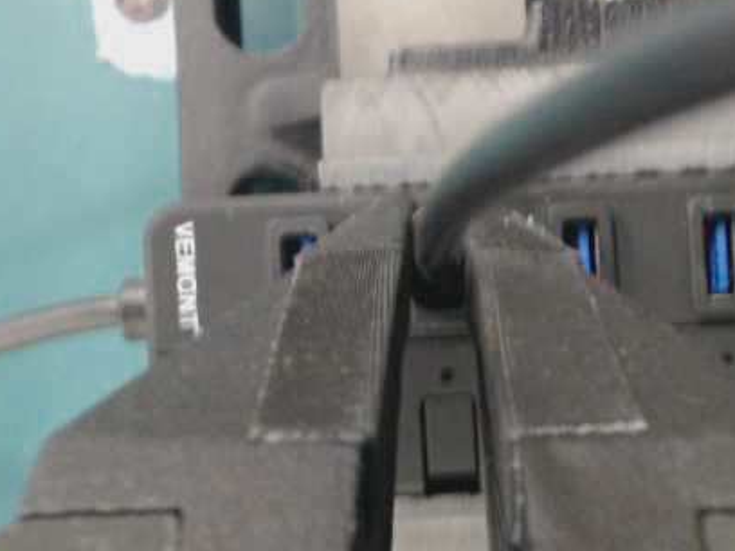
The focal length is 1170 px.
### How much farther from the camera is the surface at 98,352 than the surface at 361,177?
2.2 inches

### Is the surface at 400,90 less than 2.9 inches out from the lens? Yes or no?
No

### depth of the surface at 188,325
6.9 inches

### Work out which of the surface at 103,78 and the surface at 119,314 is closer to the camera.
The surface at 119,314

